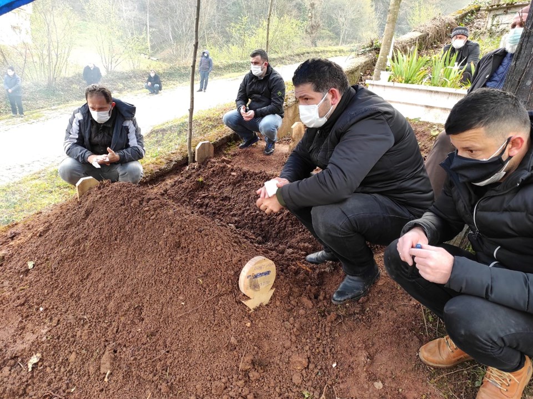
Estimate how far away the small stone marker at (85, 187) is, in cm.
279.5
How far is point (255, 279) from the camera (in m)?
1.802
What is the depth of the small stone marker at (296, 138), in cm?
413.7
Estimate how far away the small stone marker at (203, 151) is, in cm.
389.6
